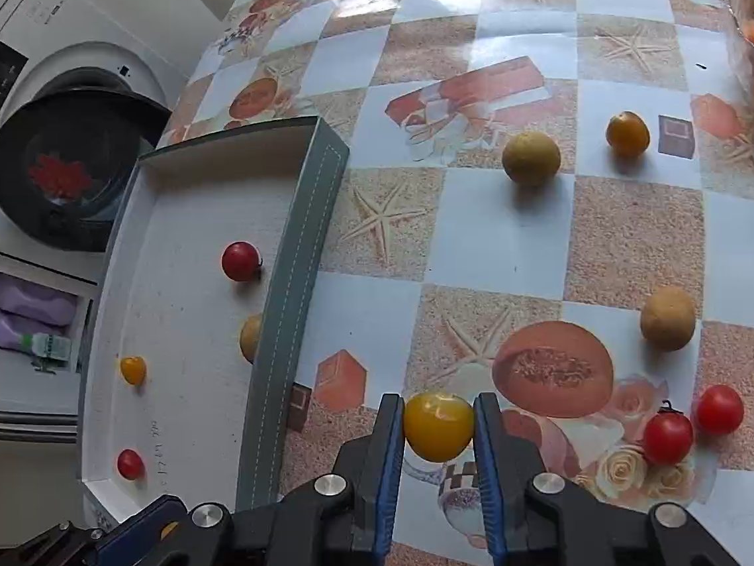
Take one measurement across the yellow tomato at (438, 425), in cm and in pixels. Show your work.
True span ≈ 2.0 cm
Edge pixels: (438, 392), (438, 462)
Span in pixels = 462 − 392 = 70 px
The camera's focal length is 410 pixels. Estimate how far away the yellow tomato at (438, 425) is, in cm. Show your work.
Depth = focal length × true span / span in pixels = 410 × 2.0 / 70 = 11.7 cm
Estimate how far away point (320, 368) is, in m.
0.205
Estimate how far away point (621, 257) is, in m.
0.168
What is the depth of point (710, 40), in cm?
16.9
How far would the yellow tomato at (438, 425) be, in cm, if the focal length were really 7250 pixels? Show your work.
Depth = focal length × true span / span in pixels = 7250 × 2.0 / 70 = 207.1 cm
